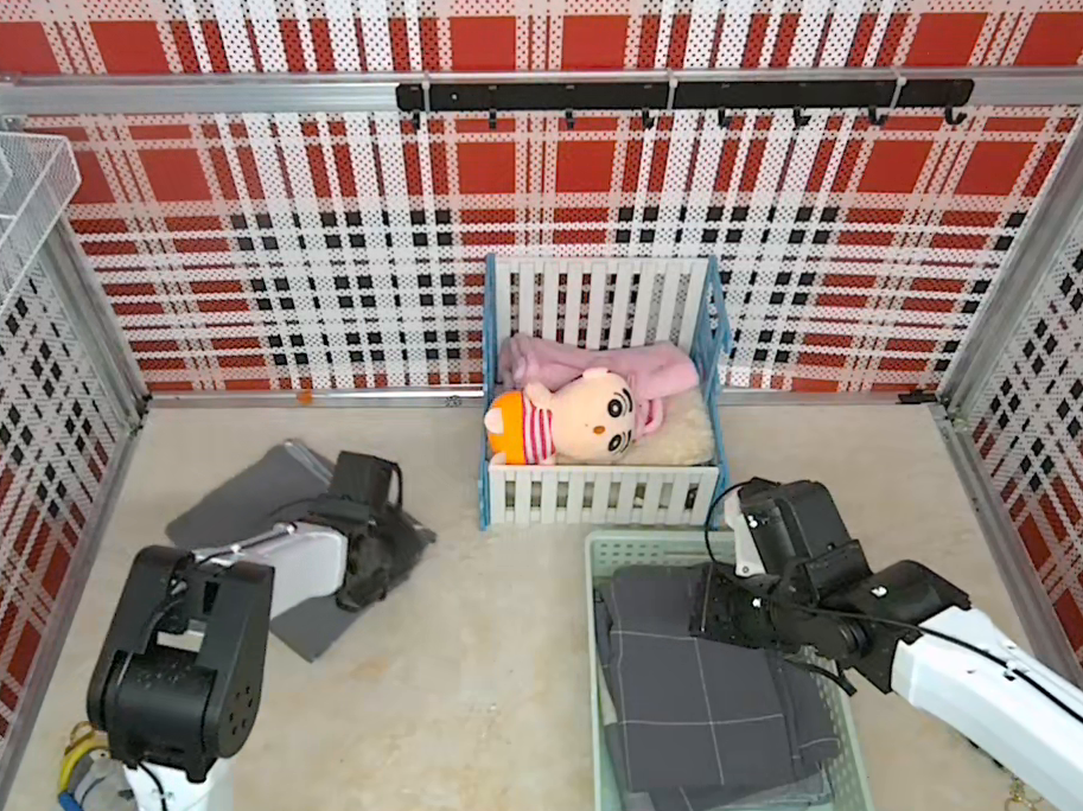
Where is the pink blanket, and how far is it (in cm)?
(524, 362), 107.7 cm
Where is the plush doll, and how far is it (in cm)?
(596, 415), 101.6 cm
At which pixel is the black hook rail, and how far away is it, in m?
(645, 97), 0.901 m
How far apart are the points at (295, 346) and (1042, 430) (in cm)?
99.4
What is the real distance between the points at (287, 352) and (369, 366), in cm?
11.7
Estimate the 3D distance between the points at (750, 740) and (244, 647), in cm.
51.9
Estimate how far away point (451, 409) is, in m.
1.254
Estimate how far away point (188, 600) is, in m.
0.601
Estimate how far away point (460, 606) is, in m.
1.032
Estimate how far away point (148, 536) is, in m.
1.086
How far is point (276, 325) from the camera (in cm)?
120.7
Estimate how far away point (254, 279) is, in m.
1.140
